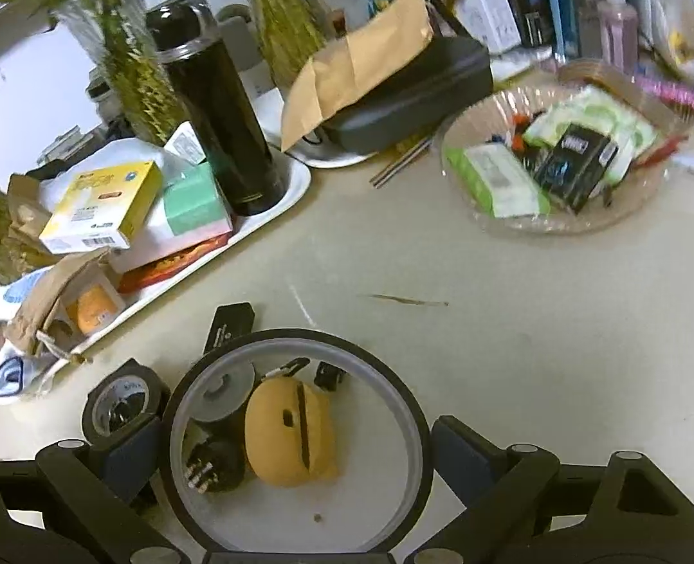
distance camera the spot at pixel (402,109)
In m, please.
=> Estimated at 0.459 meters.
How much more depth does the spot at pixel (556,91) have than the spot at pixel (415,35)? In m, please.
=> The spot at pixel (556,91) is 0.084 meters farther back.
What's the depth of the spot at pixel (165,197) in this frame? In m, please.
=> About 0.461 meters.
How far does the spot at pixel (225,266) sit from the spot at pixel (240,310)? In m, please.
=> ~0.087 meters
